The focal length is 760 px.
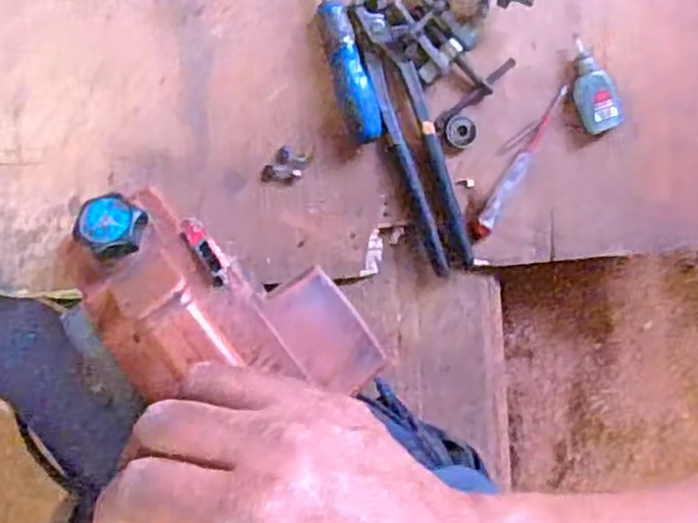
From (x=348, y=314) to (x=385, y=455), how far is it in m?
0.188

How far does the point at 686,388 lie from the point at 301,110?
49.5cm

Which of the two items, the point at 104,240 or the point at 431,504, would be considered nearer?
the point at 431,504

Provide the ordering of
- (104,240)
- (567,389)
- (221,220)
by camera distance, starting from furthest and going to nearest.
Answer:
1. (567,389)
2. (221,220)
3. (104,240)

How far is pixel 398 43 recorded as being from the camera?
0.563 meters

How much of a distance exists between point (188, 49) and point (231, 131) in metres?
0.067

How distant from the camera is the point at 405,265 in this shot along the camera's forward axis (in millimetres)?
608

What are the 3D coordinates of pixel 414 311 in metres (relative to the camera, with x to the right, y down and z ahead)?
(0.053, 0.040, 0.611)

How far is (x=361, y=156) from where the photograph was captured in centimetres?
58.6

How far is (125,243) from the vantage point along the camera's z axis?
0.474 metres

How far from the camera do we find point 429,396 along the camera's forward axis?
2.015 ft

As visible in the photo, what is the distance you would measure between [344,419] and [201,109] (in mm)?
371

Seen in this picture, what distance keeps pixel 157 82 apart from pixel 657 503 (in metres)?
0.437

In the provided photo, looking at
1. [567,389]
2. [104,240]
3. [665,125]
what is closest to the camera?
[104,240]

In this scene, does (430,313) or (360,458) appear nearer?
(360,458)

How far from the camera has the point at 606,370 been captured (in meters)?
0.748

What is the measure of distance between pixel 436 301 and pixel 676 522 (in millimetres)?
327

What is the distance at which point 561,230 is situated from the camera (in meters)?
0.626

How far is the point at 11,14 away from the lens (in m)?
0.540

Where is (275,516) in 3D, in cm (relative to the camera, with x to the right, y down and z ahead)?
(-2.1, 7.2, 22.3)

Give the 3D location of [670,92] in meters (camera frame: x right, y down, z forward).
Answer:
(0.279, -0.147, 0.637)

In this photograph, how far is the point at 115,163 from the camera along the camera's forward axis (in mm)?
563

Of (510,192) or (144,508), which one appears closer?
(144,508)
